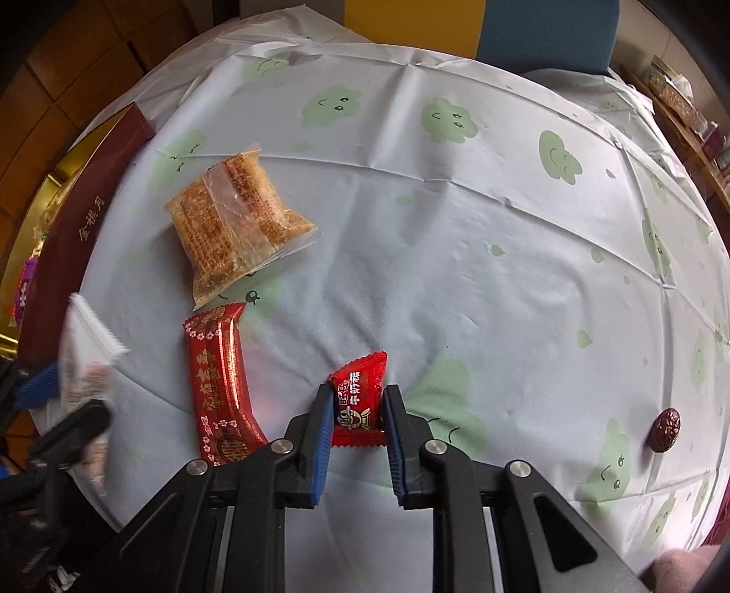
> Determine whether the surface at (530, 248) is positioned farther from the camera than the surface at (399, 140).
No.
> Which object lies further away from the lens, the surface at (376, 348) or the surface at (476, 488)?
The surface at (376, 348).
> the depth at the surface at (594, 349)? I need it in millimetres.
~120 millimetres.
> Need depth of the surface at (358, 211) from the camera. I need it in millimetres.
~147 millimetres.
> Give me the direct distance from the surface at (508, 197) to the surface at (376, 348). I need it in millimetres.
~126 millimetres.
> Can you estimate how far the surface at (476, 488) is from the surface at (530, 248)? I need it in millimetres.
~135 millimetres.
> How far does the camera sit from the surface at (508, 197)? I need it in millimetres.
~146 millimetres.
